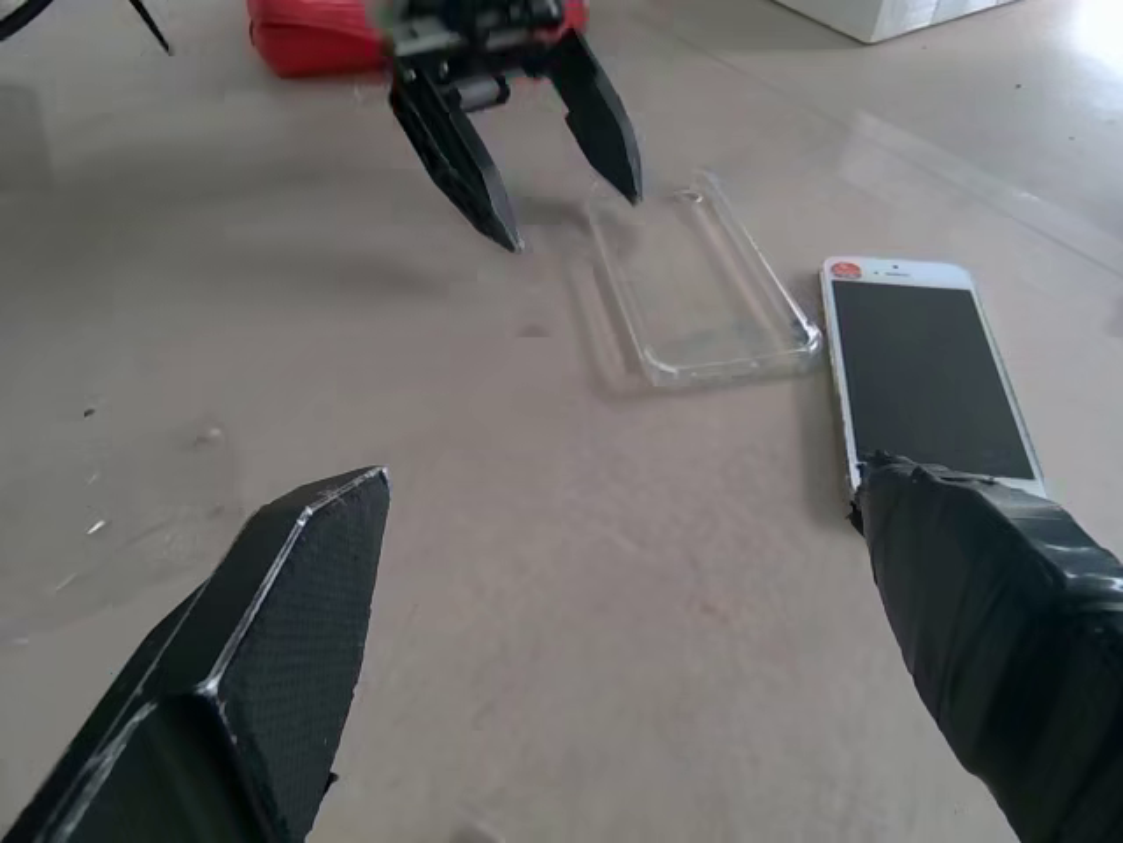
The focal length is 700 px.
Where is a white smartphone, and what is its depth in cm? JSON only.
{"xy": [895, 411], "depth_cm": 21.3}
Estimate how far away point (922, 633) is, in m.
0.083
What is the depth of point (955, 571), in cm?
7.6
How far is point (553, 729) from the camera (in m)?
0.159
